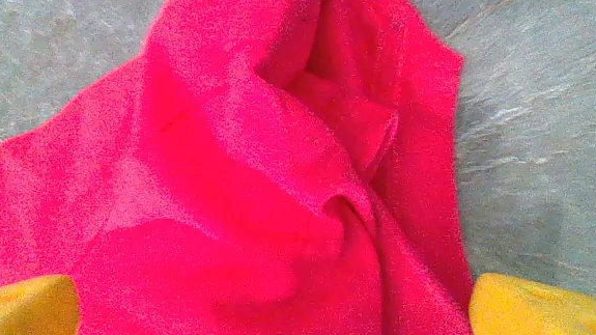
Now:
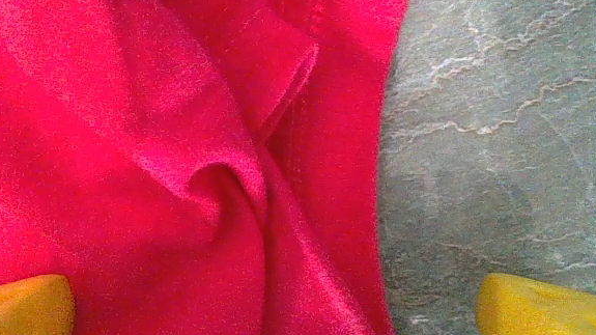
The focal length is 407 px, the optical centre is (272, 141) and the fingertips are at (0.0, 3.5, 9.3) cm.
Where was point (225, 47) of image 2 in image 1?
[338, 122]
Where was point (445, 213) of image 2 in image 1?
[517, 228]
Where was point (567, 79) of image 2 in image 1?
out of view
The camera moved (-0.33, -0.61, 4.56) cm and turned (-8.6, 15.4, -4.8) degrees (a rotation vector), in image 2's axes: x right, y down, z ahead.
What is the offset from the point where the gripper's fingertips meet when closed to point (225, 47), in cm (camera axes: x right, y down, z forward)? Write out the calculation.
In image 1: (338, 122)
Lens distortion: small
Corrected for the turn = (338, 122) rotated by (8.6, -15.4, 4.8) degrees = (232, 61)
Disparity in y = 61 − 47 = 14 px
Pixels from centre = 61 − 141 = -80 px
Depth = (focal length × move down − pixels from centre × move ahead) / disparity = (407 × (-0.61) − (-80) × 4.56) / 14 = (-248.27 − (-364.8)) / 14 = 116.53 / 14 = 8.3 cm
Right of the camera = (x − centre x) × depth / focal length = (225 − 272) × 8.3 / 407 = -1.0 cm
Down from the camera = (y − centre y) × depth / focal length = (47 − 141) × 8.3 / 407 = -1.9 cm
From the fingertips = (right, down, depth) − fingertips = (-1.0, -1.9, 8.3) − (0.0, 3.5, 9.3) = (-1.0, -5.4, -1.0) cm
Would the fingertips close on that exact spot? no
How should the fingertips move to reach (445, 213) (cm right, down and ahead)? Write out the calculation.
In image 1: (517, 228)
Lens distortion: small
Corrected for the turn = (517, 228) rotated by (8.6, -15.4, 4.8) degrees = (378, 173)
Disparity in x = 378 − 445 = -67 px
Pixels from centre = 378 − 272 = 106 px
Depth = (focal length × move right − pixels from centre × move ahead) / disparity = (407 × (-0.33) − 106 × 4.56) / (-67) = (-134.31 − 483.36) / (-67) = -617.67 / (-67) = 9.2 cm
Right of the camera = (x − centre x) × depth / focal length = (445 − 272) × 9.2 / 407 = 3.9 cm
Down from the camera = (y − centre y) × depth / focal length = (213 − 141) × 9.2 / 407 = 1.6 cm
From the fingertips = (right, down, depth) − fingertips = (3.9, 1.6, 9.2) − (0.0, 3.5, 9.3) = (3.9, -1.9, -0.1) cm
Would the fingertips close on that exact spot? maybe
